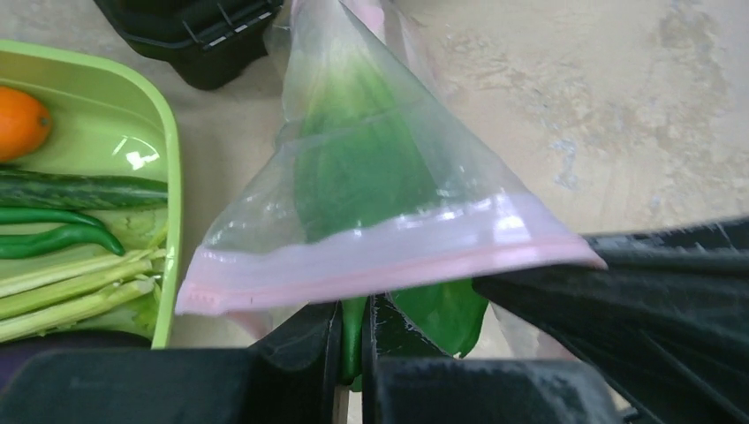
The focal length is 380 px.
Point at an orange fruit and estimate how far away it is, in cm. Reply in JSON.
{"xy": [24, 114], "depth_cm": 28.6}
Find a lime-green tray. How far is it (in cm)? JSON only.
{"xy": [113, 137], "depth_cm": 33.2}
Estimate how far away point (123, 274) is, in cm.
29.0
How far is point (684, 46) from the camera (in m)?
0.462
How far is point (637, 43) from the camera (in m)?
0.449
